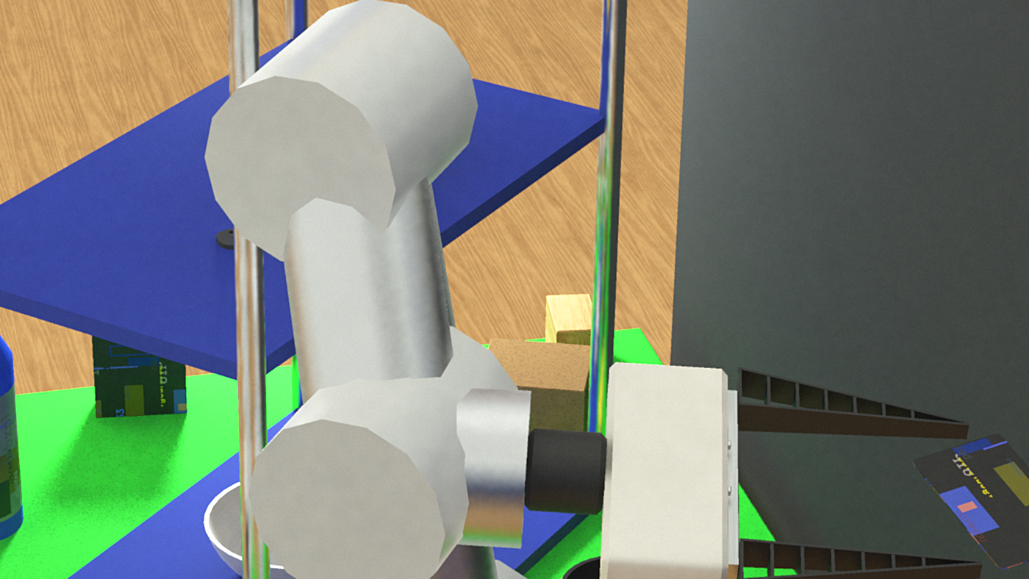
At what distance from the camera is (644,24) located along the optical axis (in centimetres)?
539.3

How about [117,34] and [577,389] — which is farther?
[117,34]

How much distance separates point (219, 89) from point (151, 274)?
0.288 meters

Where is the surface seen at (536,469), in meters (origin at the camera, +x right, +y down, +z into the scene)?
(0.011, 0.091, 1.513)

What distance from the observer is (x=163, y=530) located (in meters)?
2.149

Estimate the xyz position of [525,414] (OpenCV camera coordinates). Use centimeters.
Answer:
(0.5, 6.3, 150.6)

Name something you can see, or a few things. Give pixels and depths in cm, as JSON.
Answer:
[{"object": "card", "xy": [985, 494], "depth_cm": 153.3}]

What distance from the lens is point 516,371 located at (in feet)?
7.487

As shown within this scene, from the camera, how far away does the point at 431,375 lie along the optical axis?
1.515 meters

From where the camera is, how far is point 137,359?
7.537 feet

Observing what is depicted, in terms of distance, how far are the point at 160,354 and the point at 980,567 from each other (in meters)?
0.528

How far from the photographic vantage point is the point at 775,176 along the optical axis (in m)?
2.192

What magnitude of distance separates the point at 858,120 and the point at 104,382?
64.7 cm

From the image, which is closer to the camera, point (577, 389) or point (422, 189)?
point (422, 189)

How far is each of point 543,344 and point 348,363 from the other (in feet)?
2.696

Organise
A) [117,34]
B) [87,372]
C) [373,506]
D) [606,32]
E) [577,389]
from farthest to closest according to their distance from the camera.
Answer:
[117,34] > [87,372] > [577,389] > [606,32] > [373,506]

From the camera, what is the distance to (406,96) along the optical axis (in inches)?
60.37

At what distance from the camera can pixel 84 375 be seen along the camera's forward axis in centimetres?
418.4
